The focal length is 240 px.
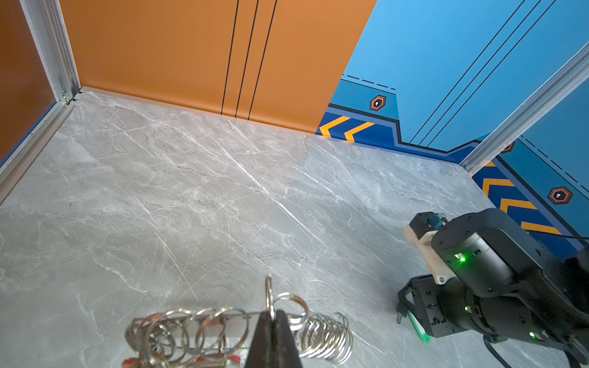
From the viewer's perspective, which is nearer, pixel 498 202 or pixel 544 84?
pixel 544 84

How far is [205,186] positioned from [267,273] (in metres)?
0.188

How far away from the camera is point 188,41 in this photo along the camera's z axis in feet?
1.651

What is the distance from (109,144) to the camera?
423 millimetres

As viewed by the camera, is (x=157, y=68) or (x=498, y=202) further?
(x=498, y=202)

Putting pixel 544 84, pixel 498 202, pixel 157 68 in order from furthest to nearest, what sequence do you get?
1. pixel 498 202
2. pixel 544 84
3. pixel 157 68

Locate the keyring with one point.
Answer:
(220, 330)

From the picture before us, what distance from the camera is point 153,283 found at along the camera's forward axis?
1.017ft

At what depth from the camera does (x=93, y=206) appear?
13.51 inches

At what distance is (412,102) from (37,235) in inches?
33.19

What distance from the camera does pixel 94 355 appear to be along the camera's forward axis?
0.245 metres

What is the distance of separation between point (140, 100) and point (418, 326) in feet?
2.248

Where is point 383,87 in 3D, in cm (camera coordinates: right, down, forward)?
(23.2, -23.9, 66.8)

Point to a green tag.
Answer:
(419, 327)

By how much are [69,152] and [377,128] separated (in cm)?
74.5

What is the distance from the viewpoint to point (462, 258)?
0.260 meters

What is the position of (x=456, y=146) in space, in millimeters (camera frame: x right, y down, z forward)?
(544, -119, 876)

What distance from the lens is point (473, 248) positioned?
0.837 ft

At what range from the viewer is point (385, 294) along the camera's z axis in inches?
17.19
